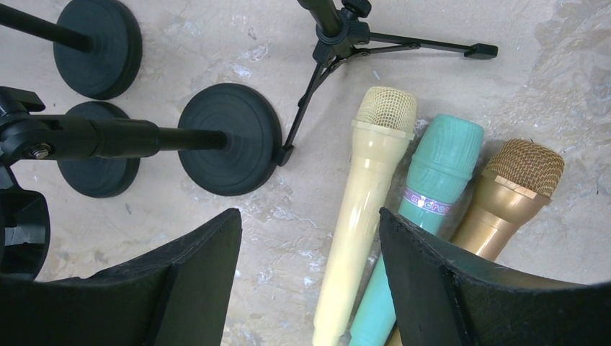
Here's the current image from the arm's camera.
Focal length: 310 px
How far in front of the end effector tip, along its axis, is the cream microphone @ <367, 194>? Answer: Approximately 7.5 cm.
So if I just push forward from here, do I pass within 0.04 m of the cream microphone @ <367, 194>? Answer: No.
